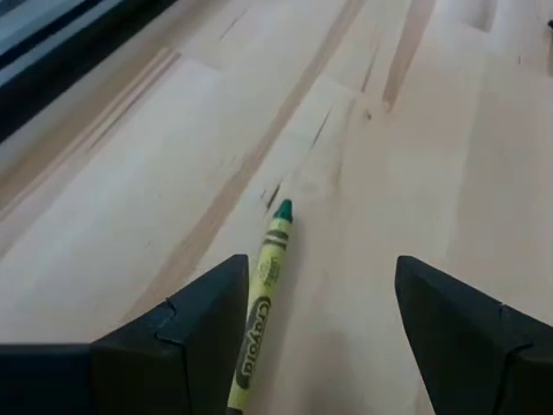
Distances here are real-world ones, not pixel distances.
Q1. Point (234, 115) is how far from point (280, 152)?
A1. 30 mm

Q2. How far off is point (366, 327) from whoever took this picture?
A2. 130 mm

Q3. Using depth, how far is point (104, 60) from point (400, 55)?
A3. 165 mm

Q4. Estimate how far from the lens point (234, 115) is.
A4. 178 mm

